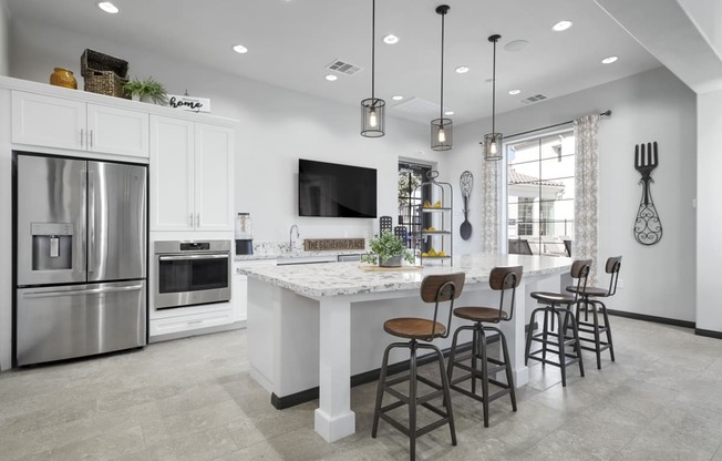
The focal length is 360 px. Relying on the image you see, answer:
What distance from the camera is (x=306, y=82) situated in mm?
5164

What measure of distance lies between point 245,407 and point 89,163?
104 inches

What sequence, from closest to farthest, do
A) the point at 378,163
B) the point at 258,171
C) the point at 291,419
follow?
1. the point at 291,419
2. the point at 258,171
3. the point at 378,163

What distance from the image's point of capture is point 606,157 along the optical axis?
516cm

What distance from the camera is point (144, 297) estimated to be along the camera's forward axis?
363 centimetres

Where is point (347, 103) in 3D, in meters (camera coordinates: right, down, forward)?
(-0.23, -2.10, 6.00)

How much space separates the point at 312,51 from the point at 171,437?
3999 millimetres

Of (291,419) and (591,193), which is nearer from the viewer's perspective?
(291,419)

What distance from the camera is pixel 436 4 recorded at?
11.0 feet

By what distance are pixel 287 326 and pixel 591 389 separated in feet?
7.56

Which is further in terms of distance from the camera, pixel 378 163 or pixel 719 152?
pixel 378 163

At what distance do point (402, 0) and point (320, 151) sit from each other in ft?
9.15

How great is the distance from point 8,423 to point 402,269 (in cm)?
266

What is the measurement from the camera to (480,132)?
6.84 metres

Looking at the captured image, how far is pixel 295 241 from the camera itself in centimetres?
545

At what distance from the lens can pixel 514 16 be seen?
3539mm

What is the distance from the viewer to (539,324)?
4.51 metres

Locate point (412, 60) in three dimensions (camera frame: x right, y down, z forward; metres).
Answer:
(0.63, -2.09, 4.47)

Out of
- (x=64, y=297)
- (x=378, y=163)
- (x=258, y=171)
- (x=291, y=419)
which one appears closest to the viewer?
(x=291, y=419)

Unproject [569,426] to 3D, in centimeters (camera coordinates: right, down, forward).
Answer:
(126, 118, 220)

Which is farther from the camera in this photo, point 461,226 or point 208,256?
point 461,226

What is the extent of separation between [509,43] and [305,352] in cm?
391

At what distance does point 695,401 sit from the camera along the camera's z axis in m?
2.51
